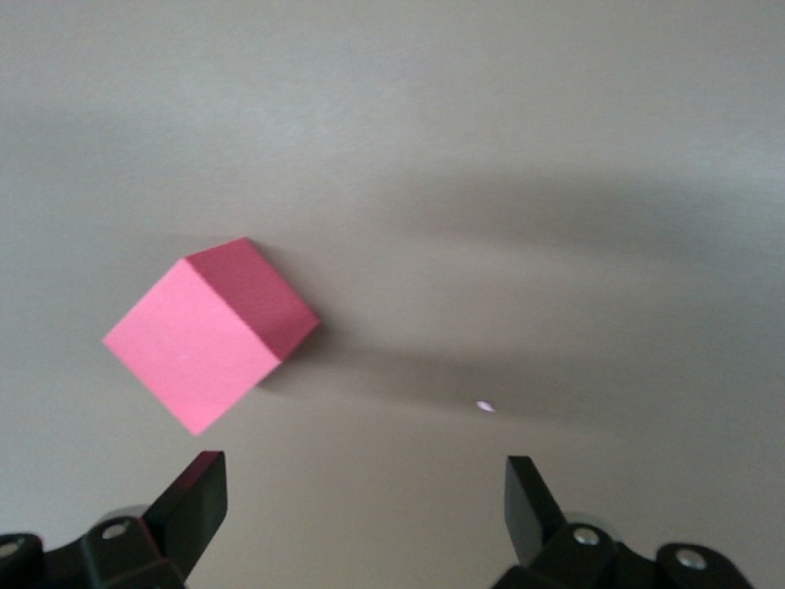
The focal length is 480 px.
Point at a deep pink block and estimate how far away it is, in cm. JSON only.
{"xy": [222, 319], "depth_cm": 19.8}
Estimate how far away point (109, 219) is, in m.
0.256
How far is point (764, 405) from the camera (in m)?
0.242
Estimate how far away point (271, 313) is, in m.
0.219
